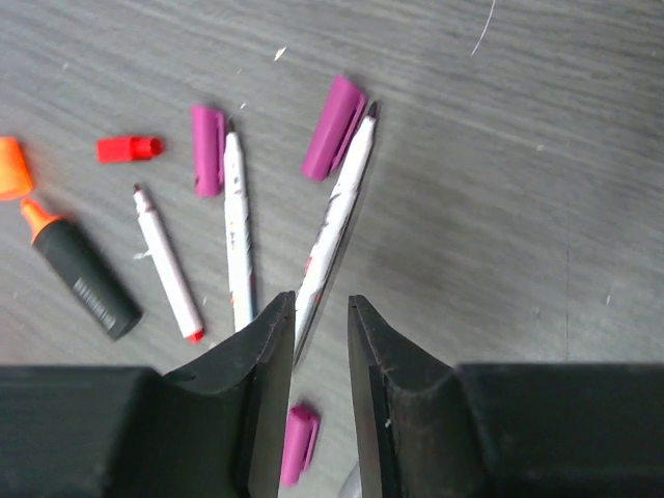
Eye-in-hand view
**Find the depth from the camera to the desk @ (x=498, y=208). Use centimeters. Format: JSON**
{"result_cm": 15.4}

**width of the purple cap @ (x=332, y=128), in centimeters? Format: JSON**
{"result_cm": 1.5}

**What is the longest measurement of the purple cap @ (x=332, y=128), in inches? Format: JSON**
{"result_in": 1.6}

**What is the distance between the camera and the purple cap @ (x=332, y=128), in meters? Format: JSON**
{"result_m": 0.163}

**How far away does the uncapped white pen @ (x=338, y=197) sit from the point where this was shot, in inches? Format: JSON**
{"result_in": 6.6}

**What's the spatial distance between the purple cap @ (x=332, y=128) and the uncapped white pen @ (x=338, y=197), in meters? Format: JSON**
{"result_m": 0.028}

